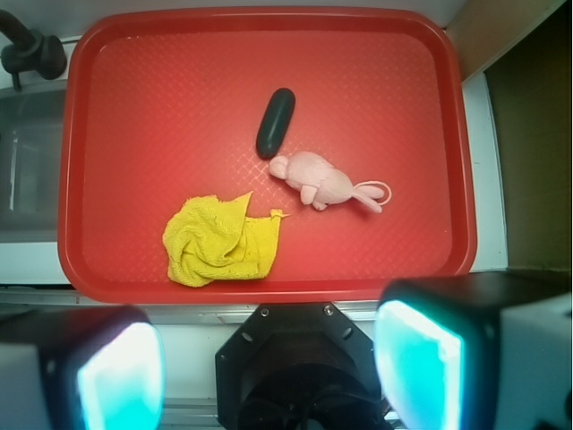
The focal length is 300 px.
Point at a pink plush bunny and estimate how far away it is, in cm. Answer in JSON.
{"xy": [320, 179], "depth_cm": 27.2}
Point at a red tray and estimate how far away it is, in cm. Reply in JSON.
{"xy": [160, 99], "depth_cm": 31.0}
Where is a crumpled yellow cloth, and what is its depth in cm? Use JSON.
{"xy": [220, 241], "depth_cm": 27.9}
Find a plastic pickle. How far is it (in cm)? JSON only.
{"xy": [276, 124], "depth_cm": 29.5}
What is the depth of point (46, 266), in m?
0.302
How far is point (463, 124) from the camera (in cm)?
29.7
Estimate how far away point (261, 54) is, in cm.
31.6
